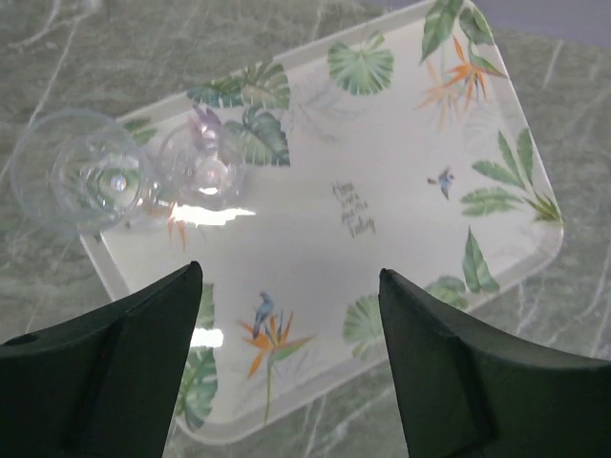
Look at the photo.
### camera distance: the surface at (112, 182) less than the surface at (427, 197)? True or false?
True.

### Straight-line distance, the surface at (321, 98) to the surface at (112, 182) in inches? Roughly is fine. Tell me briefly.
8 inches or so.

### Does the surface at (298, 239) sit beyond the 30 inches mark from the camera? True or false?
False.

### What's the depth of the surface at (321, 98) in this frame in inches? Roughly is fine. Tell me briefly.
Roughly 14 inches.

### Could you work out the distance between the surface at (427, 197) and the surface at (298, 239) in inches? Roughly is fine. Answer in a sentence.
It comes to 6 inches.

